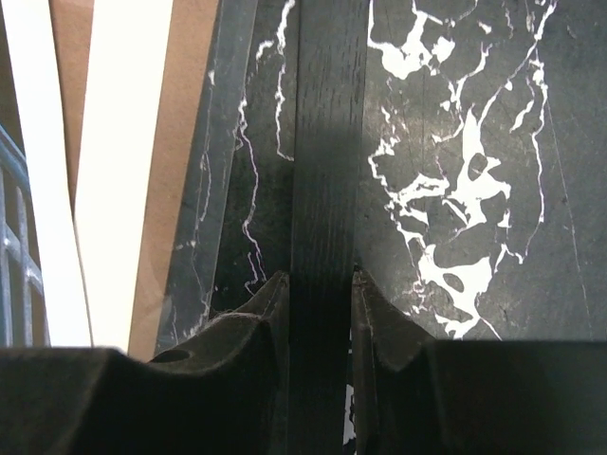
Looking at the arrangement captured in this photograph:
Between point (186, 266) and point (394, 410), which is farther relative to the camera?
point (186, 266)

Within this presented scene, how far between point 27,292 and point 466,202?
16.5 cm

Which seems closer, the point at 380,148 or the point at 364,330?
the point at 364,330

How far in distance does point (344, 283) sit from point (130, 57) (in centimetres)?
10.7

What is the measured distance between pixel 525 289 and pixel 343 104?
9.5 cm

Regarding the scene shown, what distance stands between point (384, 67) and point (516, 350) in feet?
0.407

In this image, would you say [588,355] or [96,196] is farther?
[96,196]

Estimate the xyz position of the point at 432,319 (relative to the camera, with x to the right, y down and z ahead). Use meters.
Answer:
(0.049, 0.035, 0.151)

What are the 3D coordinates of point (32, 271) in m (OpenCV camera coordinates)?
(-0.099, 0.016, 0.160)

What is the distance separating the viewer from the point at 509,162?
0.139 metres

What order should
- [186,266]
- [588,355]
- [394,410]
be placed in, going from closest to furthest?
[588,355], [394,410], [186,266]

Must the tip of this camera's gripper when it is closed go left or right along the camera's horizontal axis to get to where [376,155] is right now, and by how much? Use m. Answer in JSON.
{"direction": "right", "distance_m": 0.019}

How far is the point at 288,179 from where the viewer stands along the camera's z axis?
14.7cm

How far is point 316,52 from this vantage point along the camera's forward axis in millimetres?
139

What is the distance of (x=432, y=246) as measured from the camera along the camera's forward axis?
0.480ft

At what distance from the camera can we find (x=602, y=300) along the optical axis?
14.3 centimetres

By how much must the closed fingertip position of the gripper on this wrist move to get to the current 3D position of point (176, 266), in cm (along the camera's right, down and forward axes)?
(-5.2, -0.5, 0.6)

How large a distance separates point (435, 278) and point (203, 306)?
3.44 inches

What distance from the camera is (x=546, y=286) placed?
0.145m

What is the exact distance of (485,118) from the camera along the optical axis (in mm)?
137

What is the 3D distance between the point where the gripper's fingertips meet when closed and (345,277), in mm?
9

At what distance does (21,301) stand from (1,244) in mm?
22

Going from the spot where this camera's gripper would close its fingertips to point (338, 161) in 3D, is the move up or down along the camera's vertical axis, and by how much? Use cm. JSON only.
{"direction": "up", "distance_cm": 4.2}

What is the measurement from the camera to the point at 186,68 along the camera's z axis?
14.3cm

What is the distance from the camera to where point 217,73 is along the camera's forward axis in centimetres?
14.2

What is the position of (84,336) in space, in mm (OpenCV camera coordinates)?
(-82, 41, 162)

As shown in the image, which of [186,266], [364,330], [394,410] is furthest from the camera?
[186,266]
